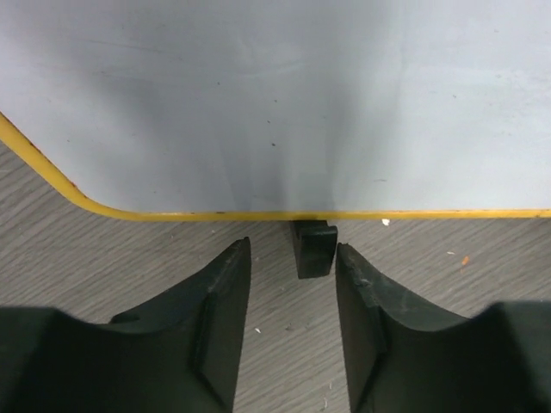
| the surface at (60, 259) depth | 0.167 metres |
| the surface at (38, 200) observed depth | 0.160 metres |
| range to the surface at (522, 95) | 0.085 metres |
